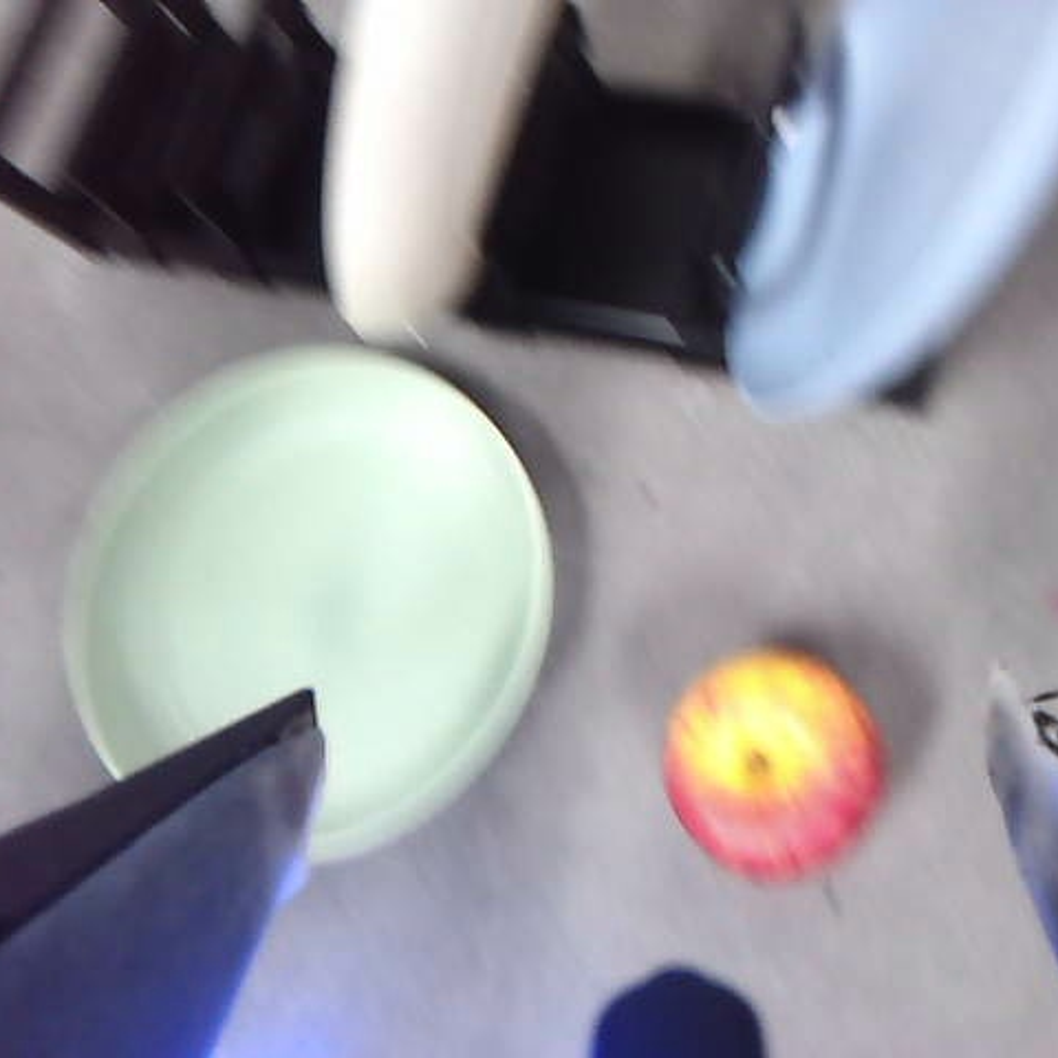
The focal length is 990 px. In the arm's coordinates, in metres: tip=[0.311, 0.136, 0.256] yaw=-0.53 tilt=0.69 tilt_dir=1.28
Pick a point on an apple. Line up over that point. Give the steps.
Apple: at (774, 750)
Going straight down, the gripper lands at: (765, 779)
Error right in the picture ≈ 0.003 m
Error up in the picture ≈ 0.009 m
Picture right, in the arm's axes = (cos(yaw), sin(yaw)) = (cos(-0.53), sin(-0.53)) = (0.863, -0.506)
Picture up, in the arm's axes = (-sin(yaw), cos(yaw)) = (0.506, 0.863)
Move = error right × picture right + error up × picture up = 0.003 × (0.863, -0.506) + 0.009 × (0.506, 0.863) = (0.007, 0.006) m
Goal = tip + move = (0.311, 0.136) + (0.007, 0.006) = (0.318, 0.142) m
Distance to move = √(0.007² + 0.006²) = 0.009 m
Lined up to begin with (within 0.02 m)? 0.009 < 0.02, so yes
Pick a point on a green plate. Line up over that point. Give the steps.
Green plate: at (325, 527)
Going straight down, the gripper lands at: (765, 779)
Error right in the picture ≈ -0.187 m
Error up in the picture ≈ 0.104 m
Picture right, in the arm's axes = (cos(yaw), sin(yaw)) = (cos(-0.53), sin(-0.53)) = (0.863, -0.506)
Picture up, in the arm's axes = (-sin(yaw), cos(yaw)) = (0.506, 0.863)
Move = error right × picture right + error up × picture up = -0.187 × (0.863, -0.506) + 0.104 × (0.506, 0.863) = (-0.109, 0.184) m
Goal = tip + move = (0.311, 0.136) + (-0.109, 0.184) = (0.202, 0.320) m
Distance to move = √((-0.109)² + 0.184²) = 0.214 m
Lined up to begin with (within 0.02 m)? 0.214 ≥ 0.02, so no
